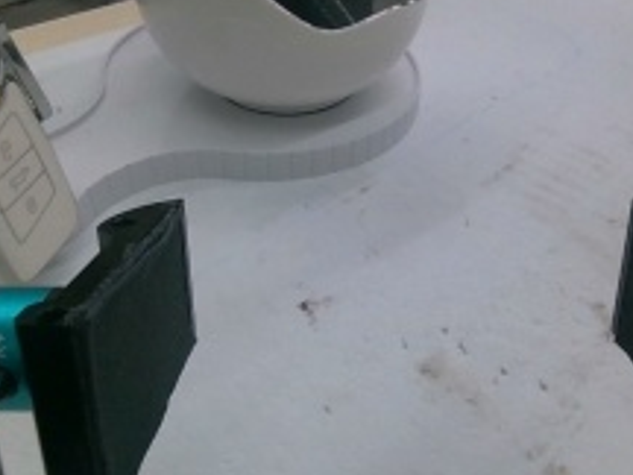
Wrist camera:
Say the depth of pixel x=130, y=95. I need it in millimetres. Answer: Its depth is about 320 mm.
Q: distance between pixel x=578, y=321 and pixel x=438, y=411? I need it in millimetres. Answer: Close to 72 mm.
In this picture, how far from the camera is pixel x=628, y=435? I need it in millimetres. Answer: It's about 202 mm away.
Check which of pixel x=549, y=45 and pixel x=423, y=159 is farther from the camera. Answer: Pixel x=549, y=45 is the farther one.
